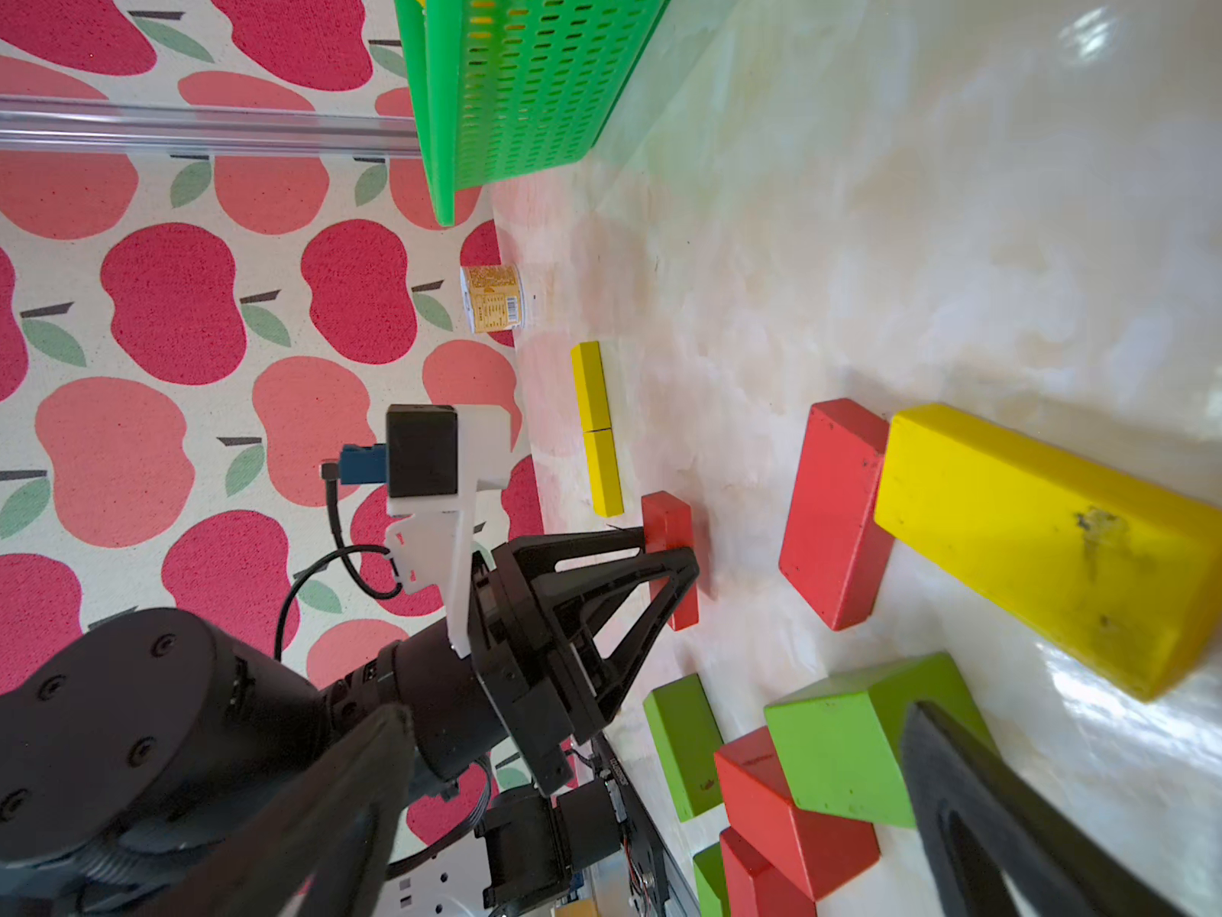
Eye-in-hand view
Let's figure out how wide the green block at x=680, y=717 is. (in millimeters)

About 35 mm, judging by the image.

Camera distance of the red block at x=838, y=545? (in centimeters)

It's about 15.2 cm away.

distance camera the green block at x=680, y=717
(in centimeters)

Around 28.7 cm.

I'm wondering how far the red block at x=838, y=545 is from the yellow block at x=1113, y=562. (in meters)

Around 0.068 m, point to point.

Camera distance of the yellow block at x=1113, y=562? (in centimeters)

Close to 8.9 cm.

